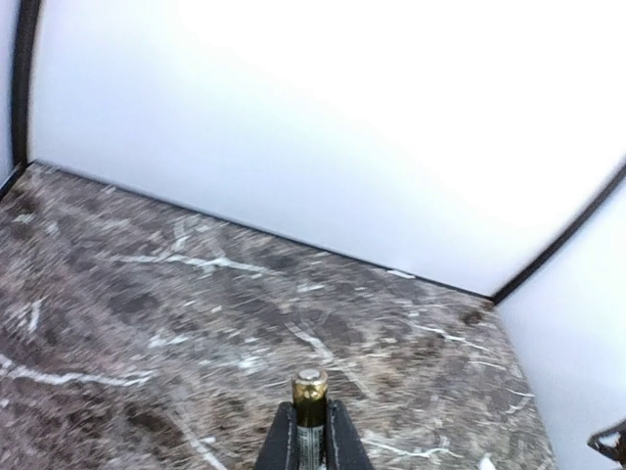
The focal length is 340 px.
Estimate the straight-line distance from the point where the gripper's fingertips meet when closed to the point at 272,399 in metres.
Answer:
0.317

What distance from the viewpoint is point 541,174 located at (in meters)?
0.599

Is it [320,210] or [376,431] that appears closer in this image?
[376,431]

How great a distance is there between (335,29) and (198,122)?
0.779ft

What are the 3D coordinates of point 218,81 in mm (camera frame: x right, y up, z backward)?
(-120, 215, -424)

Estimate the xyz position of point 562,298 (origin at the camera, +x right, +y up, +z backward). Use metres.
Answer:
(0.692, -0.166, -0.705)

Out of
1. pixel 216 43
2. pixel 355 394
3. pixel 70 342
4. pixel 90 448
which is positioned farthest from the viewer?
pixel 355 394

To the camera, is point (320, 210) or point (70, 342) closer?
point (70, 342)

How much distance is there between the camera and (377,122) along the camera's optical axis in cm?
49.5

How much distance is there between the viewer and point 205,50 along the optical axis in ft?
1.282

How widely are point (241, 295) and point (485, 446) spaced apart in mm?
501

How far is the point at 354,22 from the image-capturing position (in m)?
0.386

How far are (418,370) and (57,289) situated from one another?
552mm

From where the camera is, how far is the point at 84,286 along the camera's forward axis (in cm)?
34.6

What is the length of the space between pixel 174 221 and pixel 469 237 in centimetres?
60.9

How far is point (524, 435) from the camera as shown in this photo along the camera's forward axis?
0.512 meters

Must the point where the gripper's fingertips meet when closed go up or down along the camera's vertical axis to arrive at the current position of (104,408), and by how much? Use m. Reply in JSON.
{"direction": "down", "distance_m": 0.120}

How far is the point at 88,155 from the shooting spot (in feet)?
1.514

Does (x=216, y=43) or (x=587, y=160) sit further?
(x=587, y=160)

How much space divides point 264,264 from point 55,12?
0.509 m

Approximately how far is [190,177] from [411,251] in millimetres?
471

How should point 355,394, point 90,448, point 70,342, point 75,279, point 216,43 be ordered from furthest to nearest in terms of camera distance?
point 355,394
point 216,43
point 75,279
point 70,342
point 90,448

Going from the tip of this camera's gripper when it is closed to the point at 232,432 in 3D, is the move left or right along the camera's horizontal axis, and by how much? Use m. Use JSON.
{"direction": "left", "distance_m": 0.082}

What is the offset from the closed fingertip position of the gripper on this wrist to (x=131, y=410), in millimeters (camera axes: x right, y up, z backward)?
(-180, -125, -189)

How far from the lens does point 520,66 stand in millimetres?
434

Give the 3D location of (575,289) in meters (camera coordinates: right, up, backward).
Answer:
(0.714, -0.140, -0.677)

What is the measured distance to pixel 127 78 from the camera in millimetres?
396
